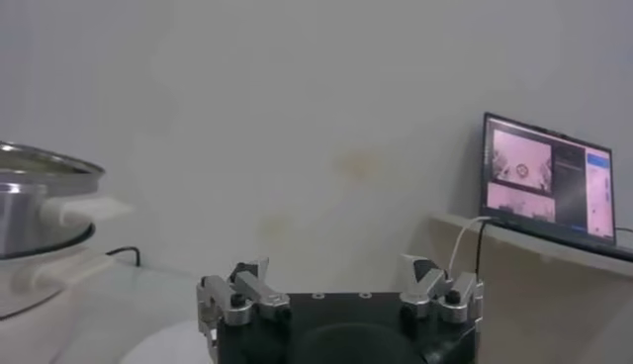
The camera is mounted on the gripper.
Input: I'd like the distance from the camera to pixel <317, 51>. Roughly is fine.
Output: About 691 mm
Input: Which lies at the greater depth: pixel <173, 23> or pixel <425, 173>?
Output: Pixel <425, 173>
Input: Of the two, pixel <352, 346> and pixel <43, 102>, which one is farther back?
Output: Pixel <43, 102>
